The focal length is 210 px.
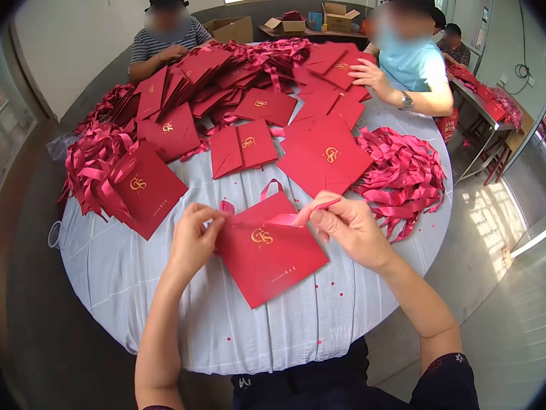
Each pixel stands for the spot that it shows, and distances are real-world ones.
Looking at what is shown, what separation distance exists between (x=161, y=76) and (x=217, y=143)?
276 mm

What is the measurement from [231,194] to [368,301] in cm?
31.0

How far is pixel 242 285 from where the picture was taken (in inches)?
11.65

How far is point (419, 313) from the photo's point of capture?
0.732 ft

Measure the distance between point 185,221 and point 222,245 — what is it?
0.075m

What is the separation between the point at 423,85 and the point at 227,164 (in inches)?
30.21

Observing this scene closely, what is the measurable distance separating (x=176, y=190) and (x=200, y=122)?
0.238m

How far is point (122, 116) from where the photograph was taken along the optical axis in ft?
1.745

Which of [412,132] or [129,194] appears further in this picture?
[412,132]

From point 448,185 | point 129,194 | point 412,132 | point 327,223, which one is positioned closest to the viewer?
point 327,223

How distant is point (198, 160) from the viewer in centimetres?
45.9

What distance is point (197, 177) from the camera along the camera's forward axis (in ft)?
1.414

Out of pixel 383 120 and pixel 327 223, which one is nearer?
pixel 327 223

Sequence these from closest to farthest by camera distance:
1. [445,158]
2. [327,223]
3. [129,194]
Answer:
1. [327,223]
2. [129,194]
3. [445,158]

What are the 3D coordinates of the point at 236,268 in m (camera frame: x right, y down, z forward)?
(-0.055, 0.095, 0.304)

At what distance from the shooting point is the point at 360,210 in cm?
20.9

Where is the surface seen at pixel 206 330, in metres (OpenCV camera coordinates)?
(-0.103, 0.193, 0.272)

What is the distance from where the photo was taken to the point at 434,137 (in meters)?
0.461

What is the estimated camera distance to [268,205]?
34.6cm

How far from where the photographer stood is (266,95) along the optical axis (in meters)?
0.548

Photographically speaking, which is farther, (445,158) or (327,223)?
(445,158)

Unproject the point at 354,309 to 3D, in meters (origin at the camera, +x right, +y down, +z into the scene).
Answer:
(0.125, 0.160, 0.276)

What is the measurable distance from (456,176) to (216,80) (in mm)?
1733
